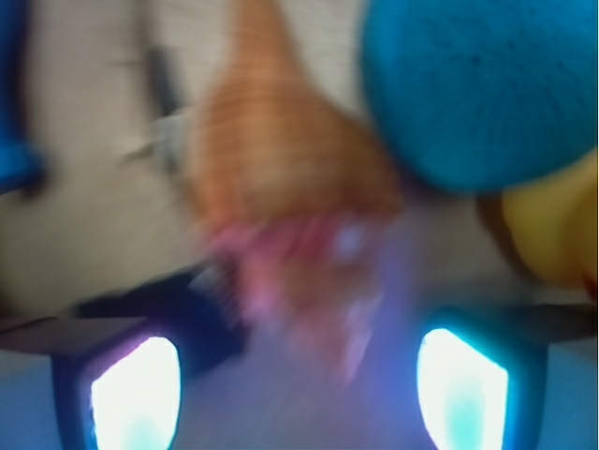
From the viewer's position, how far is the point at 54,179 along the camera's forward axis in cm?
8.0

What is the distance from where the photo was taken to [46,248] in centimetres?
8.2

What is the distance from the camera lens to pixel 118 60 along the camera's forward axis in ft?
0.255

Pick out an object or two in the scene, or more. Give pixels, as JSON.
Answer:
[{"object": "yellow duck", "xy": [552, 230]}]

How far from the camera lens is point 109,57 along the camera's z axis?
0.078m

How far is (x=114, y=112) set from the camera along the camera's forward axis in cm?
7.9

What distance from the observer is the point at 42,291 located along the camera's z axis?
0.084 meters

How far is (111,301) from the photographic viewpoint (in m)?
0.083

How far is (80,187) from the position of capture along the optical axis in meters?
0.080
